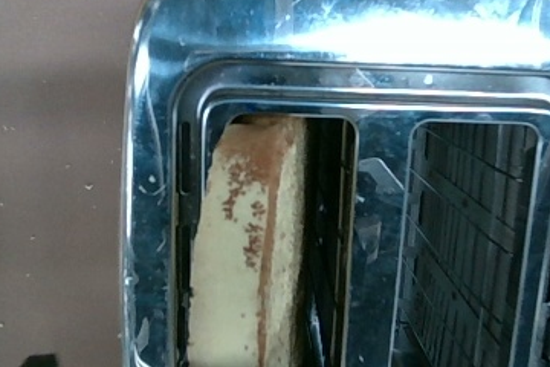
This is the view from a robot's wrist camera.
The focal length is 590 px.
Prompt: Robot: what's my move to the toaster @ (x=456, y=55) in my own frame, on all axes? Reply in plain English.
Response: Roughly 63 mm right, 85 mm up and 7 mm forward.

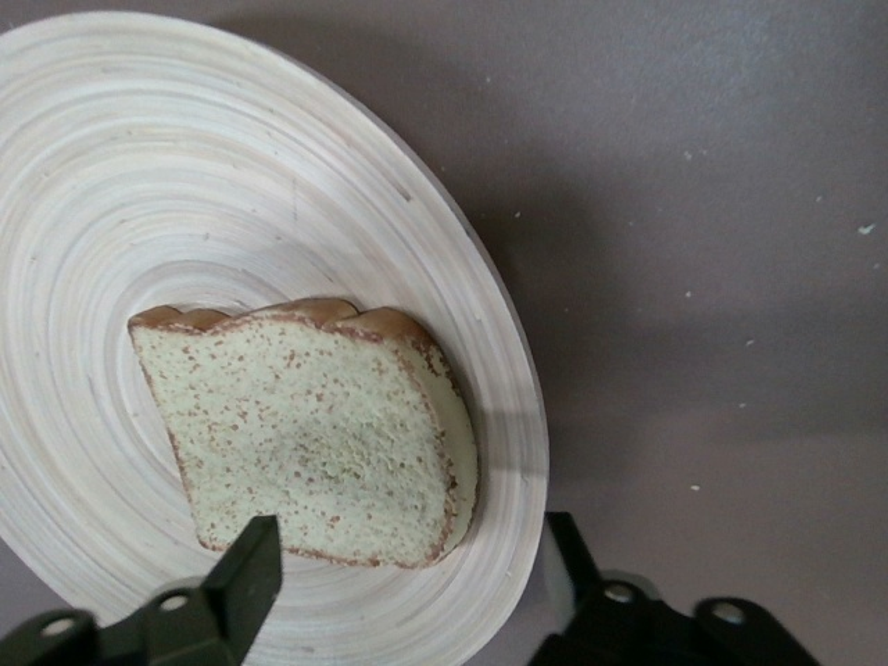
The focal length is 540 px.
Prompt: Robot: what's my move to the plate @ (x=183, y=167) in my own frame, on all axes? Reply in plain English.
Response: Roughly 86 mm left, 117 mm up and 47 mm forward.

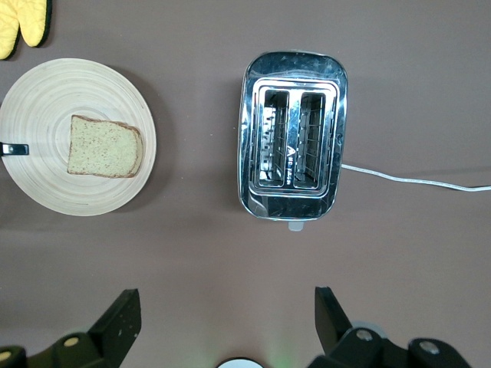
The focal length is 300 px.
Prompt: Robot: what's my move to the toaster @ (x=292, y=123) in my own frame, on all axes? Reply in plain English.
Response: Roughly 79 mm right, 118 mm up and 281 mm forward.

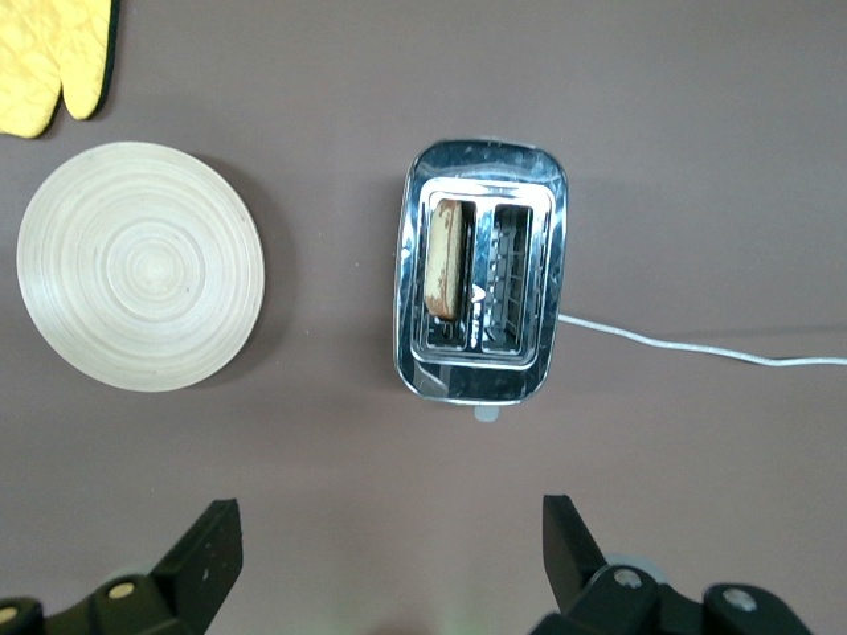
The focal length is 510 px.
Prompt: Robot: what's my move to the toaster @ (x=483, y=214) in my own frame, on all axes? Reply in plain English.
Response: Roughly 67 mm right, 120 mm up and 326 mm forward.

